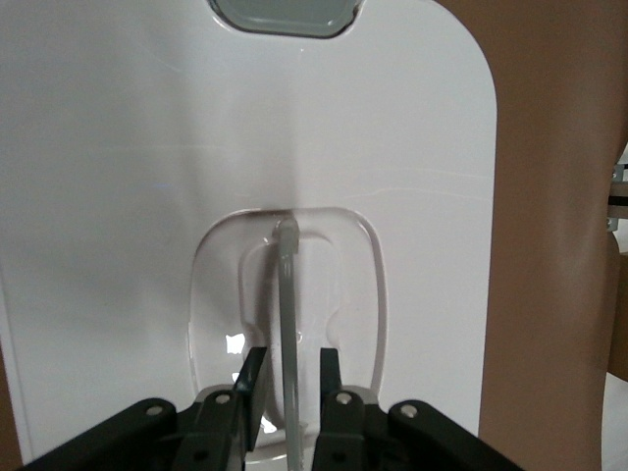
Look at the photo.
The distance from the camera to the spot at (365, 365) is two hundred five millimetres.
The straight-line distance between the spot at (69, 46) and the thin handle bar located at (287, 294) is one hundred twenty-seven millimetres.
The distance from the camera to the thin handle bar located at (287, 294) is one hundred seventy-five millimetres.
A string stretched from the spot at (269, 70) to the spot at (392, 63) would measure fifty-eight millimetres.
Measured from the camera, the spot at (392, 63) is one hundred seventy-five millimetres away.
